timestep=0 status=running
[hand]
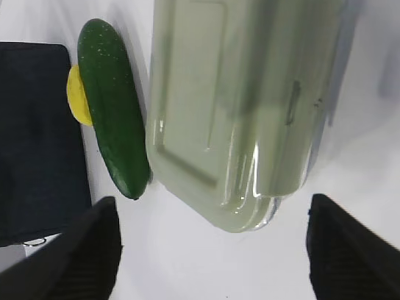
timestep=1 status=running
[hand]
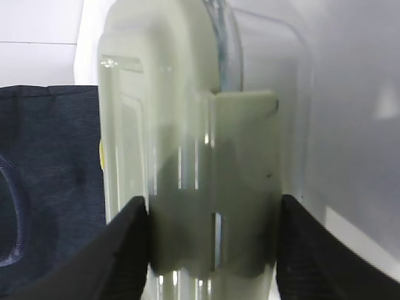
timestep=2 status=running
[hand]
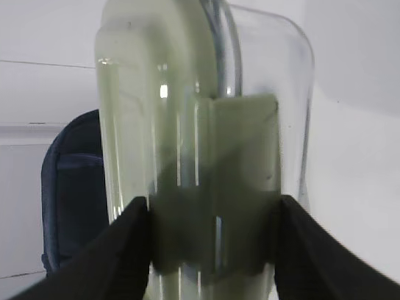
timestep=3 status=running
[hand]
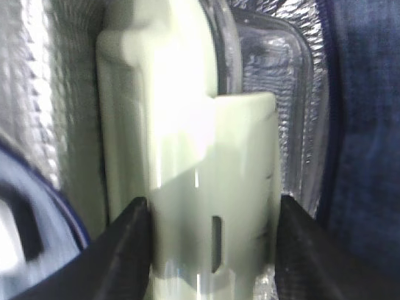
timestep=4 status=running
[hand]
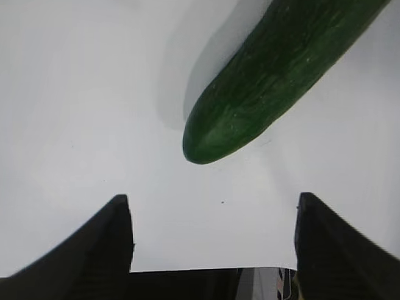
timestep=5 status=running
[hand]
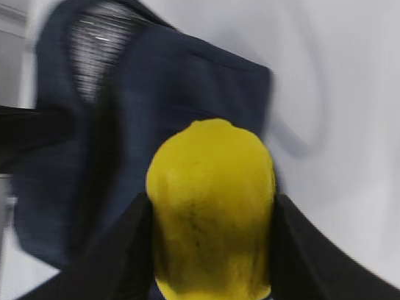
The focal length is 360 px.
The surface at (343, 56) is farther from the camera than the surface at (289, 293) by 24.2 cm.
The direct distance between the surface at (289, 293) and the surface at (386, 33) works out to 29.6 cm.
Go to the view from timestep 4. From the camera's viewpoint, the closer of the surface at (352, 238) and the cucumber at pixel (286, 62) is the surface at (352, 238).
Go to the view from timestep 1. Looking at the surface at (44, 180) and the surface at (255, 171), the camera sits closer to the surface at (255, 171).
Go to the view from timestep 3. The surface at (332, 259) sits 7.9 cm from the camera.
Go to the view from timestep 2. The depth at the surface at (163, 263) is 11.1 cm.
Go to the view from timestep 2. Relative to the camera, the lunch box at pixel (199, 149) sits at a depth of 9.5 cm.
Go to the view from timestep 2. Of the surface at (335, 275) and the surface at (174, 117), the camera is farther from the surface at (174, 117).
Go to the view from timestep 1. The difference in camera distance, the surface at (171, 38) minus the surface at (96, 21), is -45.5 cm.
